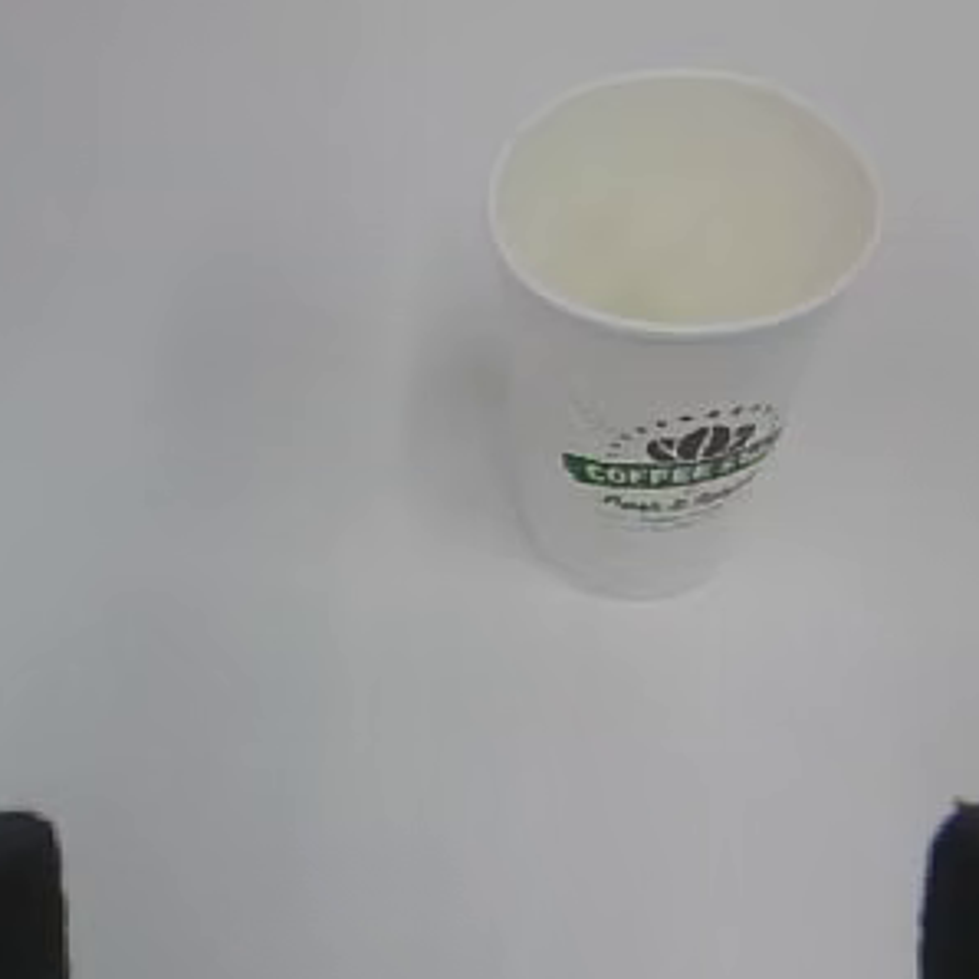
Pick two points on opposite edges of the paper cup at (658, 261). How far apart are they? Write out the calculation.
True size ≈ 12.5 cm
Edges: (530, 530), (745, 80)
Apparent size = √((745 - 530)² + (530 - 80)²) = 499 px
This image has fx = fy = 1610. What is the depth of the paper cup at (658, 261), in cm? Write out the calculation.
Depth = focal length · true size / apparent size = 1610 · 12.5 / 499 = 40.3 cm
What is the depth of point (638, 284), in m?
0.422
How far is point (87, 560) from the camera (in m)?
0.433
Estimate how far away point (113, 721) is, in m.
0.402
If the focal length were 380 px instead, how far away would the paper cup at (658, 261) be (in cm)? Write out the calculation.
Depth = focal length · true size / apparent size = 380 · 12.5 / 499 = 9.5 cm
